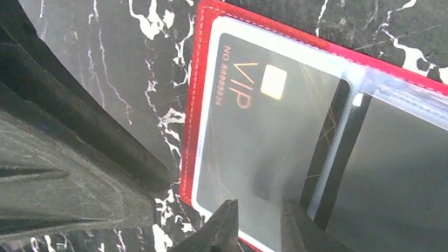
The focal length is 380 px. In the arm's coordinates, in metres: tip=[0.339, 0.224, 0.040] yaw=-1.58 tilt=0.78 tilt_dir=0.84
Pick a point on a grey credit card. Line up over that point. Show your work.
Grey credit card: at (269, 128)
Where the gripper would land: (262, 191)
Error right in the picture ≈ 0.004 m
Error up in the picture ≈ 0.028 m
Picture right, in the arm's axes = (cos(yaw), sin(yaw)) = (cos(-1.58), sin(-1.58)) = (-0.009, -1.000)
Picture up, in the arm's axes = (-sin(yaw), cos(yaw)) = (1.000, -0.009)
Move = error right × picture right + error up × picture up = 0.004 × (-0.009, -1.000) + 0.028 × (1.000, -0.009) = (0.028, -0.004) m
Target = tip + move = (0.339, 0.224) + (0.028, -0.004) = (0.367, 0.220) m
Length of the move = √(0.028² + (-0.004)²) = 0.028 m
Lined up to begin with (within 0.02 m)? 0.028 ≥ 0.02, so no
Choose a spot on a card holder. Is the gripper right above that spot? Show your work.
Card holder: at (191, 118)
Where the gripper would land: (262, 191)
Error right in the picture ≈ -0.045 m
Error up in the picture ≈ 0.022 m
Picture right, in the arm's axes = (cos(yaw), sin(yaw)) = (cos(-1.58), sin(-1.58)) = (-0.009, -1.000)
Picture up, in the arm's axes = (-sin(yaw), cos(yaw)) = (1.000, -0.009)
Move = error right × picture right + error up × picture up = -0.045 × (-0.009, -1.000) + 0.022 × (1.000, -0.009) = (0.022, 0.045) m
Target = tip + move = (0.339, 0.224) + (0.022, 0.045) = (0.361, 0.269) m
Length of the move = √(0.022² + 0.045²) = 0.050 m
Lined up (within 0.02 m)? 0.050 ≥ 0.02, so no
